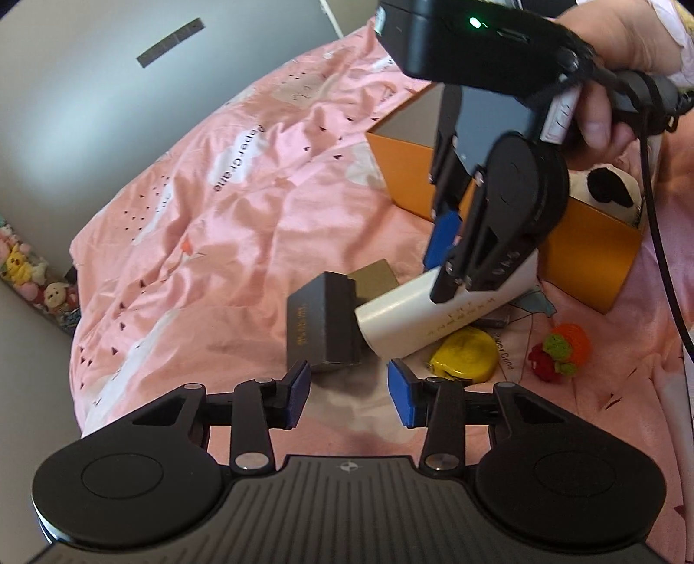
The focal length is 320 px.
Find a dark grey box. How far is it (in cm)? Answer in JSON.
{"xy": [321, 326], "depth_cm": 22.2}
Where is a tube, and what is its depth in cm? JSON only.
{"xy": [416, 319], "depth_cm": 21.6}
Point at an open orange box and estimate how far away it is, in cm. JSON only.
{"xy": [581, 256], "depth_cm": 20.9}
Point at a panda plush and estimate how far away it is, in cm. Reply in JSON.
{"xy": [607, 186], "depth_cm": 20.7}
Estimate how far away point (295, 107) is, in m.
0.682
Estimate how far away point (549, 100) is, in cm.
8.5
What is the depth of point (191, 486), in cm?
4.8
